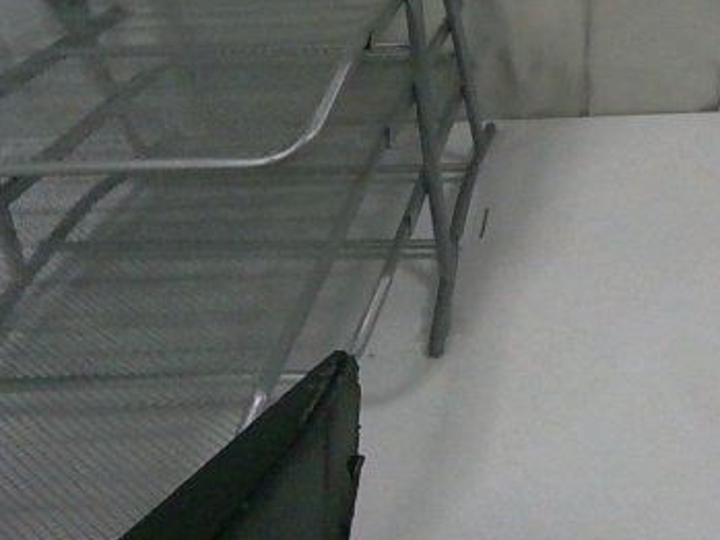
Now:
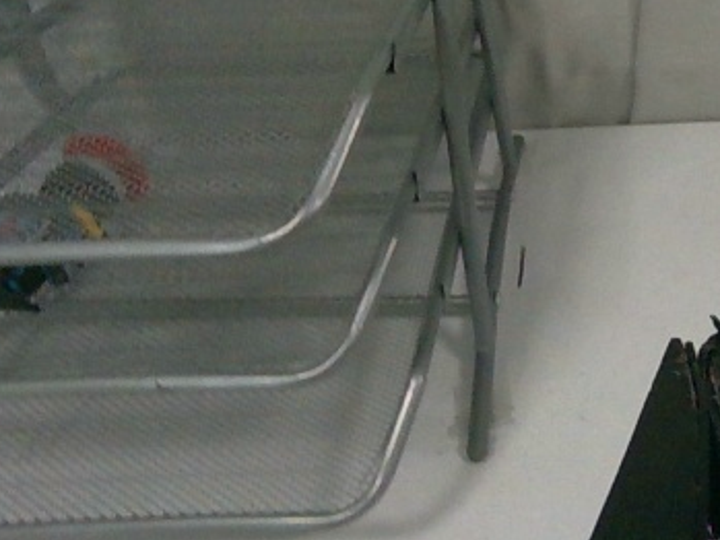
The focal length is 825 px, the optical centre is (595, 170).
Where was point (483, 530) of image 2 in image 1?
[436, 401]
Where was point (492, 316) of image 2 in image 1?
[453, 253]
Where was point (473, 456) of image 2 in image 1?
[432, 353]
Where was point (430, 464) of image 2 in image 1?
[399, 359]
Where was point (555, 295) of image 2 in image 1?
[509, 243]
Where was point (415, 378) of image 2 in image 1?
[384, 277]
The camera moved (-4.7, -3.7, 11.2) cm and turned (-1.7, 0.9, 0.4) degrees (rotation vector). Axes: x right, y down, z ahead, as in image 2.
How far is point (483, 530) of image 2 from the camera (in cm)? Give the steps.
Same point in image 1: (436, 401)
Lens distortion: small
With the camera's turn undone = (436, 401) rotated by (1.7, -0.9, -0.4) degrees = (425, 377)
Disparity in y = 377 − 530 = -153 px
Pixels from centre = 377 − 170 = 207 px
Depth = (focal length × move down − pixels from centre × move ahead) ÷ disparity = (825 × (-3.7) − 207 × 11.2) ÷ (-153) = (-3052.5 − 2318.4) ÷ (-153) = -5370.9 ÷ (-153) = 35.1 cm
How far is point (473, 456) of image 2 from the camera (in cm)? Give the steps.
Same point in image 1: (432, 353)
Lens distortion: small
With the camera's turn undone = (432, 353) rotated by (1.7, -0.9, -0.4) degrees = (421, 329)
Disparity in y = 329 − 456 = -127 px
Pixels from centre = 329 − 170 = 159 px
Depth = (focal length × move down − pixels from centre × move ahead) ÷ disparity = (825 × (-3.7) − 159 × 11.2) ÷ (-127) = (-3052.5 − 1780.8) ÷ (-127) = -4833.3 ÷ (-127) = 38.1 cm
